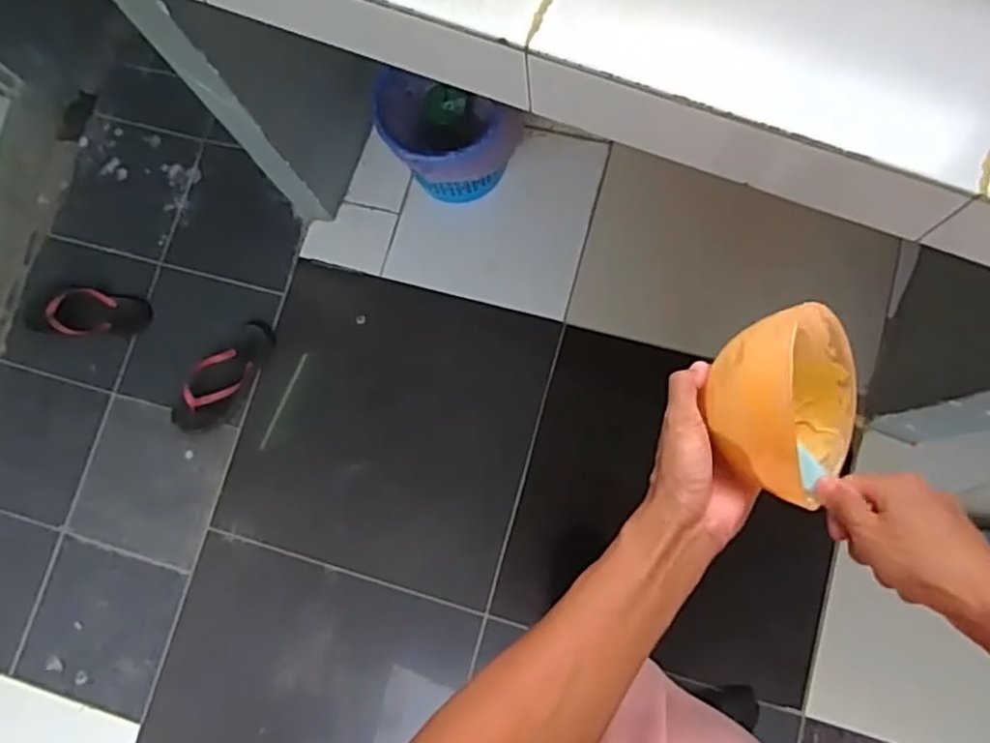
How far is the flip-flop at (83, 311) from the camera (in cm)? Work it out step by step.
Opposite edges: (28, 319), (152, 319)
True span ≈ 27.2 cm
Span in pixels = 152 - 28 = 124 px
Focal length ≈ 710 px
Distance = focal length × true span / span in pixels = 710 × 27.2 / 124 = 155.7 cm
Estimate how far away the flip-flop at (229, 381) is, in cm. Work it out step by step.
Opposite edges: (270, 325), (176, 425)
True span ≈ 29.0 cm
Span in pixels = √((270 - 176)² + (425 - 325)²) = 137 px
Distance = focal length × true span / span in pixels = 710 × 29.0 / 137 = 150.3 cm
